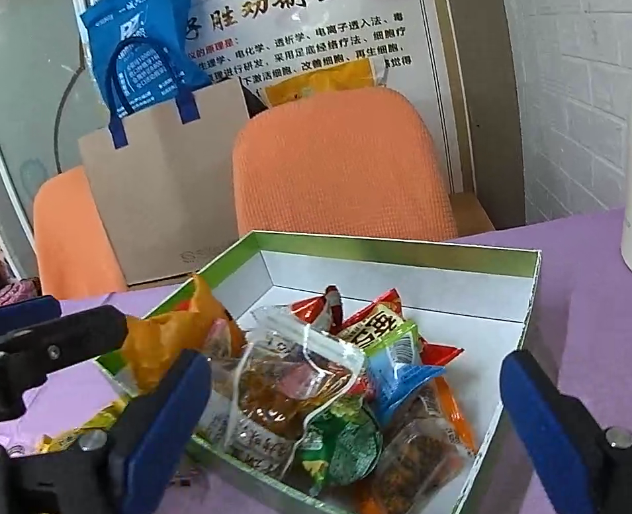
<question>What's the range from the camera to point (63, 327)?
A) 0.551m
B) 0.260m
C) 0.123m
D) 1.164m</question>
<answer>C) 0.123m</answer>
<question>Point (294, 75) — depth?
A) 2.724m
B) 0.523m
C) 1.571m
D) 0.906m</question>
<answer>D) 0.906m</answer>
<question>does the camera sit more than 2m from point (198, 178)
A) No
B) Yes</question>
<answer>A) No</answer>
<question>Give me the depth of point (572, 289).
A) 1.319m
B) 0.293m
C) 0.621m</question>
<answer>B) 0.293m</answer>
